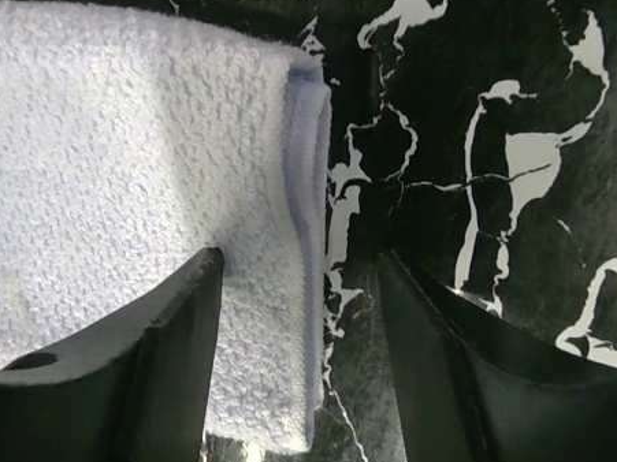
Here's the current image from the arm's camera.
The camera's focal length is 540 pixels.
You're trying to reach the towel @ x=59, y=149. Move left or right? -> left
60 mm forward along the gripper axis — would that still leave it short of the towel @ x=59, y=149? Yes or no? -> No
